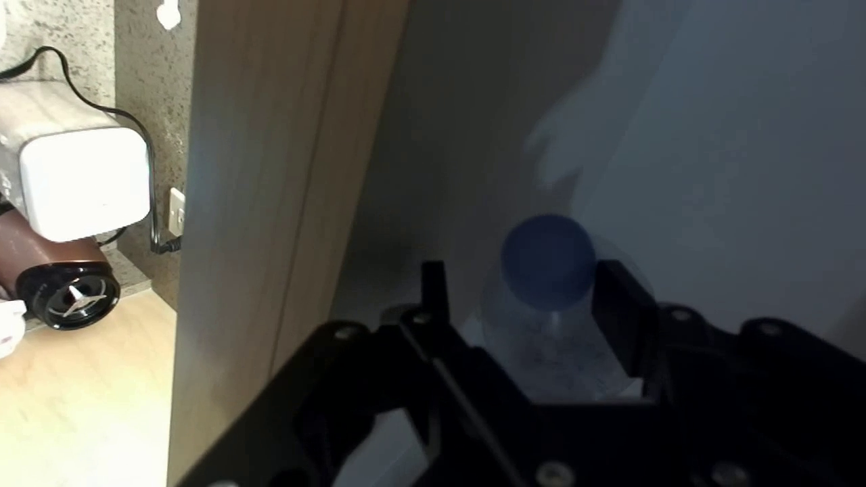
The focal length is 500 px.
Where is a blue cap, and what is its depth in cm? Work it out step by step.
Pixel: (549, 252)
Endpoints: (501, 262), (595, 262)
Size in the image = 595 - 501 = 94 px
Physical size ≈ 3.1 cm
Distance from the camera = focal length × physical size / size in the image = 500 × 3.1 / 94 = 16.5 cm
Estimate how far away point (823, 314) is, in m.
0.307
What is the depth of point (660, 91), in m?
0.323
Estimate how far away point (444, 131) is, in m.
0.134
